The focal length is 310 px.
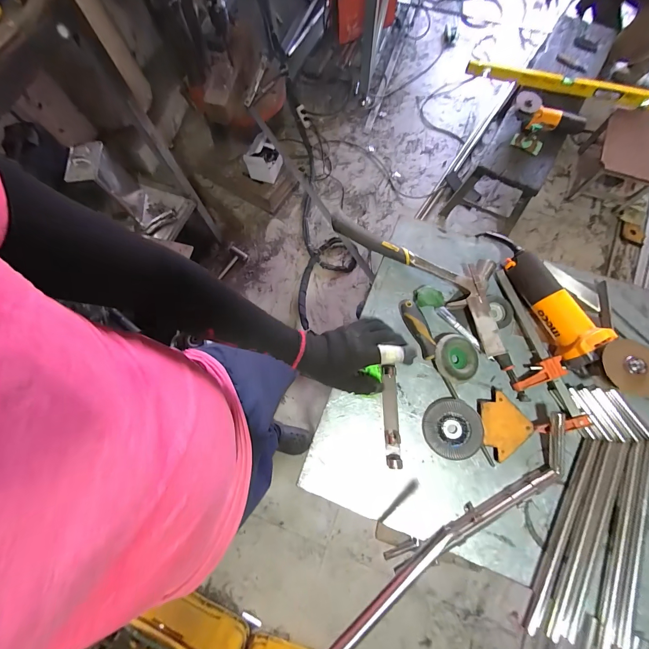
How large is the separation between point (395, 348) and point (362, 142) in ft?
5.77

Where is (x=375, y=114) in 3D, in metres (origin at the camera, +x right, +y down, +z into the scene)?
(0.318, -1.302, 1.896)

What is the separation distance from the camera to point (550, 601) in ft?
1.48

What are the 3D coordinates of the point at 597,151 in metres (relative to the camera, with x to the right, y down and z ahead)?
(1.486, -0.943, 1.660)

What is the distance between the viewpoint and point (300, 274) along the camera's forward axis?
1.56 m

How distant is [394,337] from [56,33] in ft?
3.16

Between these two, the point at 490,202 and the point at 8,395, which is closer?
the point at 8,395

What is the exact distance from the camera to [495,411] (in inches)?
20.34

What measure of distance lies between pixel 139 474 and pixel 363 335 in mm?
353

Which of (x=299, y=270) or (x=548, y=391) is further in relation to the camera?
(x=299, y=270)

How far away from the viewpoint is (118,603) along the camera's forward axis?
26.0 cm

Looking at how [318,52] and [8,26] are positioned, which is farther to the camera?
[318,52]

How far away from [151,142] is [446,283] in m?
1.02

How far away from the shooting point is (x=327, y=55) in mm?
1806

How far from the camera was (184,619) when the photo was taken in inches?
42.12

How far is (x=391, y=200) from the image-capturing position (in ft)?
5.61

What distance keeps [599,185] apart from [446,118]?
930mm

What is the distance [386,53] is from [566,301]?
7.389ft

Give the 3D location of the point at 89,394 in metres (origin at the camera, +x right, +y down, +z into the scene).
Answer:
(-0.168, 0.050, 0.218)

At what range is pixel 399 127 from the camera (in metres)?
1.85

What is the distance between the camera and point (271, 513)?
1.30m

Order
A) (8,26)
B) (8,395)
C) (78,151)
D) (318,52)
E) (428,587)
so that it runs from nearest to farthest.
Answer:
(8,395)
(8,26)
(78,151)
(428,587)
(318,52)

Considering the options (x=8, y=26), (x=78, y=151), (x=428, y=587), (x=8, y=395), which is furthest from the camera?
(x=428, y=587)
